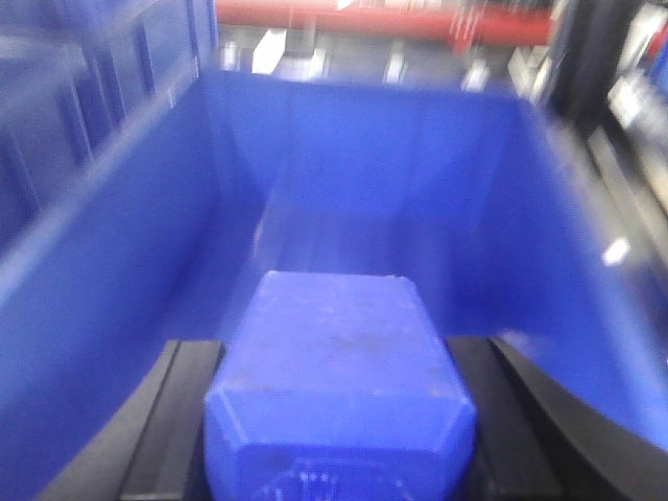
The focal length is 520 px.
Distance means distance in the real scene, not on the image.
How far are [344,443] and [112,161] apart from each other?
0.358 meters

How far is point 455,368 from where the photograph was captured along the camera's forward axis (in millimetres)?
87

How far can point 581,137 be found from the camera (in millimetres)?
816

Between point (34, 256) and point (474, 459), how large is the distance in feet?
0.976

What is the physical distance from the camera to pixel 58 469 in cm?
33.1

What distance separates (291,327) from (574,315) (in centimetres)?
28.4

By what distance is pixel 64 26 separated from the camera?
929 mm

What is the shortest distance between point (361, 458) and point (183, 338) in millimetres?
437

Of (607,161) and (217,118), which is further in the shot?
(607,161)

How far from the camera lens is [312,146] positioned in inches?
22.07

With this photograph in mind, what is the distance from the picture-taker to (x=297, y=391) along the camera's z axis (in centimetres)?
7.7

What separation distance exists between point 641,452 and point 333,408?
0.043m

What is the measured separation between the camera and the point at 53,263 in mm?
312

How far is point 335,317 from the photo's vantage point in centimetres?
9.8

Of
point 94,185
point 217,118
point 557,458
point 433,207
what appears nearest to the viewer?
point 557,458

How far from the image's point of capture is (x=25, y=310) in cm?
29.1

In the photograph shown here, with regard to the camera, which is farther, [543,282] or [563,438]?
[543,282]

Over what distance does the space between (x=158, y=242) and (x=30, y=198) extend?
13.7cm

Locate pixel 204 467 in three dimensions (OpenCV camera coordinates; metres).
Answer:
(-0.020, 0.035, 0.078)

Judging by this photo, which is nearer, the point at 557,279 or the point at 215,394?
the point at 215,394

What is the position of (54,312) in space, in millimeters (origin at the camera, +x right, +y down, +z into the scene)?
(-169, 48, 316)

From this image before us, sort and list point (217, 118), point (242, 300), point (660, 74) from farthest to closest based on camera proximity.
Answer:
point (660, 74) → point (217, 118) → point (242, 300)

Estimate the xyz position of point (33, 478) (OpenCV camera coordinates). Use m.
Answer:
(-0.177, 0.145, 0.308)
